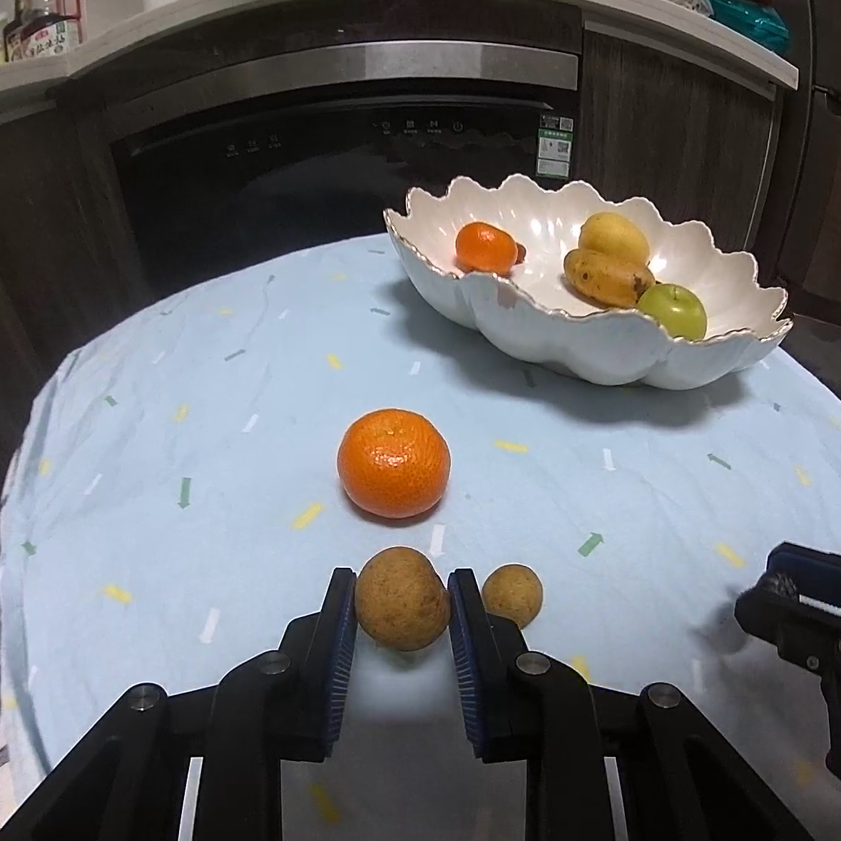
[request] Scanning the photo from top to bottom, which of the brown round fruit @ <401, 595> or the apple would you reach first?
[a] the brown round fruit
[b] the apple
[reply] b
[request] If this scene were split into depth-ordered layers for compositing, would the layer for the brown round fruit @ <401, 595> sit above the layer for the apple?
[a] yes
[b] no
[reply] a
[request] If this photo were flipped upside down, would the brown round fruit @ <401, 595> appear above the apple?
[a] no
[b] yes
[reply] b
[request] Would rotating the camera to the left push the apple further from the centre of view?
[a] yes
[b] no
[reply] a
[request] Suppose the brown round fruit @ <401, 595> stays put and the apple gets nudged toward it. Seen from the camera, does the apple slide right or left?
[a] left
[b] right
[reply] a
